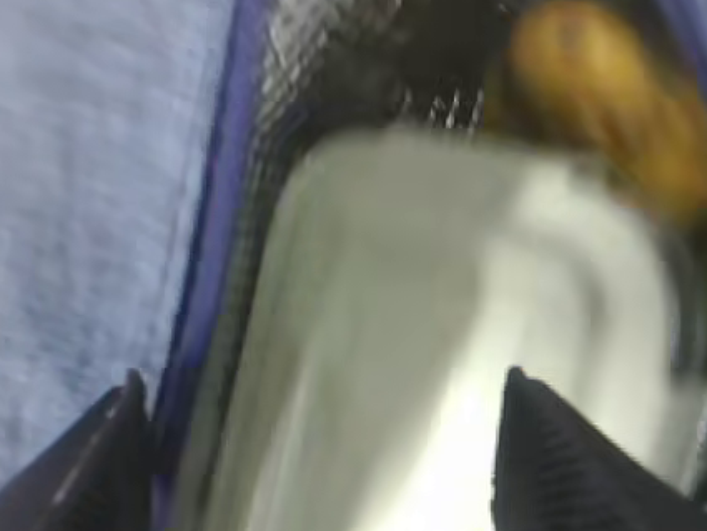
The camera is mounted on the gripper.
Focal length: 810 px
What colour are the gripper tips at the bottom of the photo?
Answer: Black or dark grey
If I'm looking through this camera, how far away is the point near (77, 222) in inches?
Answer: Depth: 5.2 inches.
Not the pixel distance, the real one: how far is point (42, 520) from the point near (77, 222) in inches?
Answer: The distance is about 2.4 inches.
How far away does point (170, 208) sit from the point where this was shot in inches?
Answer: Close to 5.1 inches.
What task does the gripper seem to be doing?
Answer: Reaching for a pale, shiny object
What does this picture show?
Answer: A blurry close-up of a pale, shiny, rounded-corner object beside a yellow-orange item in a dark space with a blue-purple edge, with light blue fabric-like material to the left and dark gripper tips at the bottom.
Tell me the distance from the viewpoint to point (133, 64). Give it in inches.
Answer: 5.0 inches or so.
